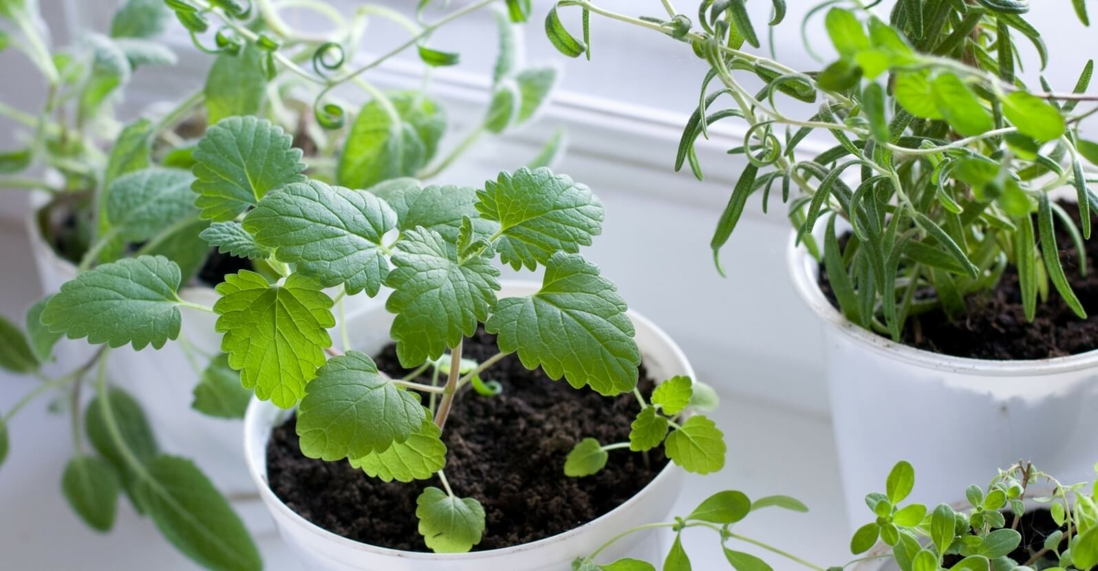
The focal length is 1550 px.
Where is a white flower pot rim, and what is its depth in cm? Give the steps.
Pixel: (438, 557)
Edge pixels: (270, 504), (679, 468)
Size in pixels = √((679 - 270)² + (504 - 468)²) = 411 px
Real size ≈ 11.8 cm
Distance = focal length · real size / size in pixels = 1550 · 11.8 / 411 = 44.5 cm
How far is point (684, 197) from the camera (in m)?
0.60
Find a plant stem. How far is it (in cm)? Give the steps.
Pixel: (449, 386)
Edge pixels: (439, 428), (460, 340)
Size in pixels = √((460 - 439)² + (428 - 340)²) = 90 px
Real size ≈ 2.5 cm
Distance = focal length · real size / size in pixels = 1550 · 2.5 / 90 = 43.1 cm
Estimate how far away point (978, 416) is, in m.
0.44
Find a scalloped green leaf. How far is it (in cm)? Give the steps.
Pixel: (571, 327)
Edge pixels: (505, 298), (637, 370)
Size in pixels = √((637 - 505)² + (370 - 298)²) = 150 px
Real size ≈ 3.8 cm
Distance = focal length · real size / size in pixels = 1550 · 3.8 / 150 = 39.3 cm
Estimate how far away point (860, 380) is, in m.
0.46
